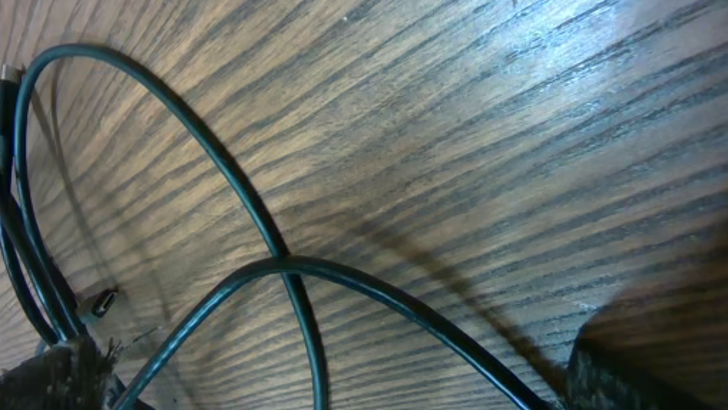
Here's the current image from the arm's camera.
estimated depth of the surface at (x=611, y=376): 8 centimeters
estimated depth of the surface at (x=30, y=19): 17 centimeters
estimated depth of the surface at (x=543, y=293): 10 centimeters
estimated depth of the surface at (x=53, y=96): 18 centimeters
